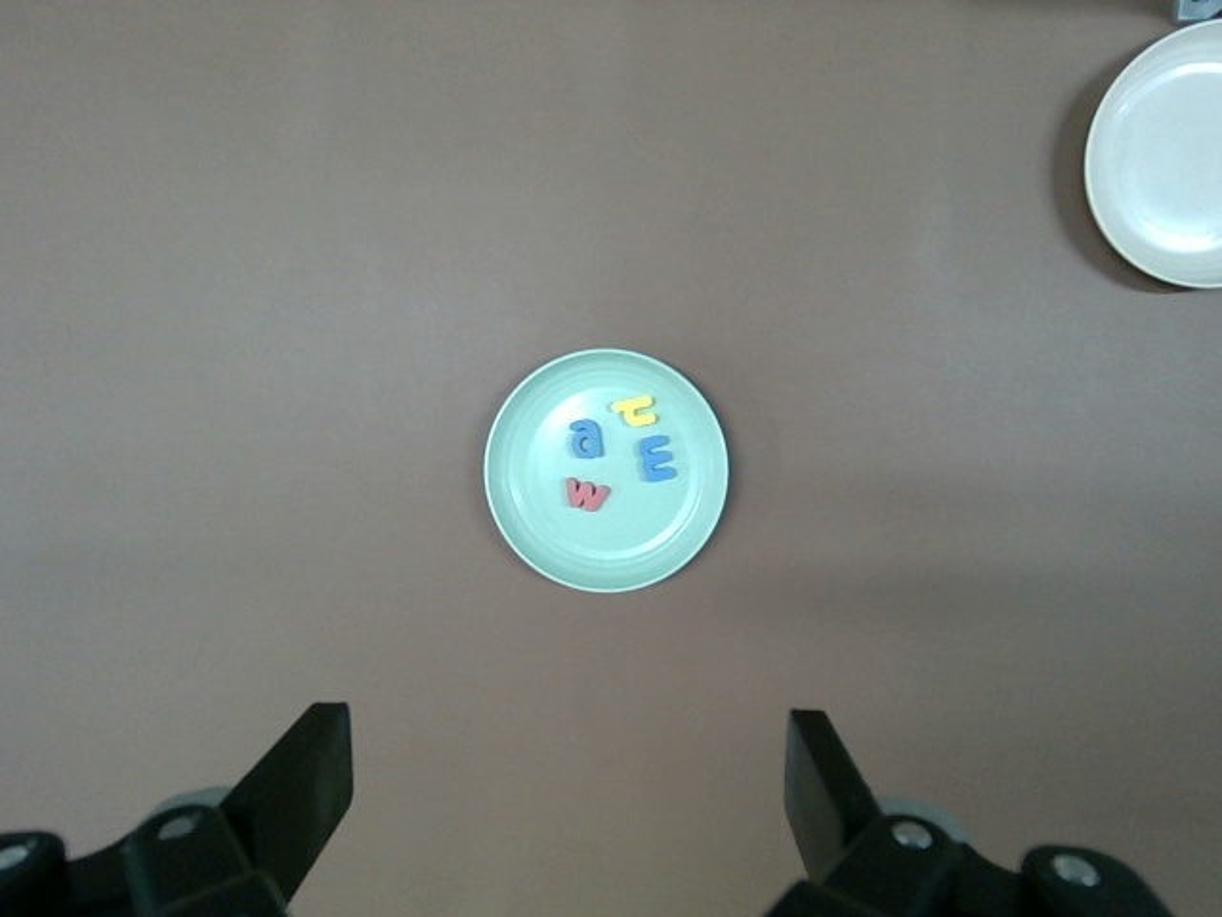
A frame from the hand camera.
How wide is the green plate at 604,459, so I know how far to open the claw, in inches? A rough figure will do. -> I'd put it at 8 in.
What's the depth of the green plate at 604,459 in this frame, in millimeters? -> The camera is 624 mm from the green plate at 604,459.
